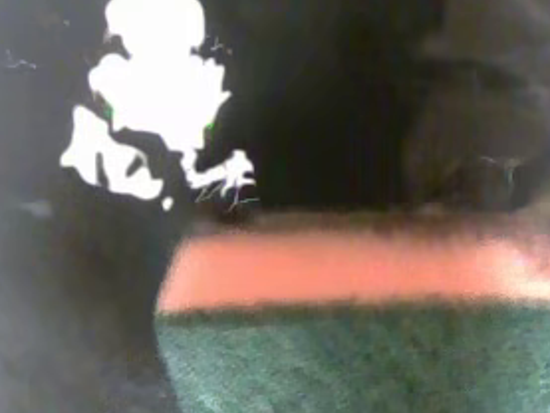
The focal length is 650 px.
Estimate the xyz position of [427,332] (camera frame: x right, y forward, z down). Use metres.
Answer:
(0.018, 0.073, 0.015)

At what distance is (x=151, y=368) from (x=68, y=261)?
23mm

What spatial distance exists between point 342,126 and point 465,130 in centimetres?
1.8

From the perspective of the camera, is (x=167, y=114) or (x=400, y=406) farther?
(x=167, y=114)

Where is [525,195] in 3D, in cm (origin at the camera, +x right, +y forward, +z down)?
(3.9, 9.7, -0.2)

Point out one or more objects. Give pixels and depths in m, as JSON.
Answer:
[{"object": "sponge", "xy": [370, 380], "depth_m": 0.075}]

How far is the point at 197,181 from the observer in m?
0.099

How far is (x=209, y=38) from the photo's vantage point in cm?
9.2

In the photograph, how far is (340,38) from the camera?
91 millimetres

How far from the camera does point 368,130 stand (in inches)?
3.74

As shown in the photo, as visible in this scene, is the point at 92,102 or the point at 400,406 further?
the point at 92,102

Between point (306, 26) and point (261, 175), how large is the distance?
2.3 cm

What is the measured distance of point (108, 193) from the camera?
10.0 centimetres

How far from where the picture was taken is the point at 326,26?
0.090m

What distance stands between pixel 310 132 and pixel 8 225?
0.048 m

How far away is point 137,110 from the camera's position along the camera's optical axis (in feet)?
0.314

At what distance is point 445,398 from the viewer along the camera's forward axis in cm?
7.4
